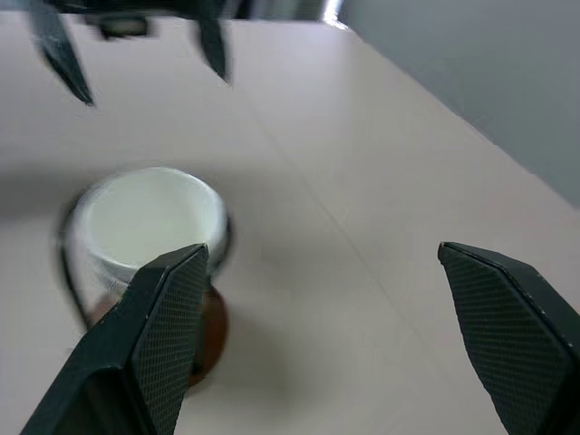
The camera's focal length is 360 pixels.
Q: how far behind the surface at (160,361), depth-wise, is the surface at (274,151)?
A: 39.5 centimetres
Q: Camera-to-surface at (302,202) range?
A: 41.1 centimetres
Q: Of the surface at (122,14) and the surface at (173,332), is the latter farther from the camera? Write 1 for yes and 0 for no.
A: 0
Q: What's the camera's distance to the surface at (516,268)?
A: 7.6 centimetres
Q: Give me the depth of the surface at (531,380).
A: 6.5 centimetres
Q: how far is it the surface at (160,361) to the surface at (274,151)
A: 41.0 centimetres
